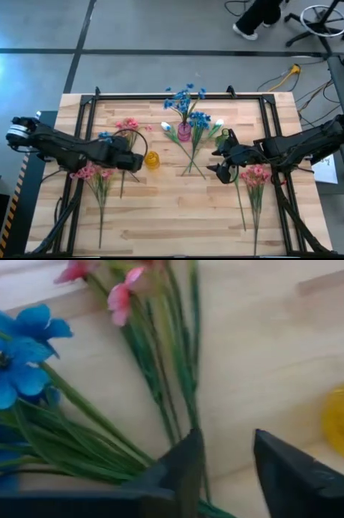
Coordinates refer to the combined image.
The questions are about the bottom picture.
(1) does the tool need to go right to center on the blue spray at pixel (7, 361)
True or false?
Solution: false
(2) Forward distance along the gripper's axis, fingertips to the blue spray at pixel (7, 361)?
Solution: The blue spray at pixel (7, 361) is 1.6 centimeters ahead.
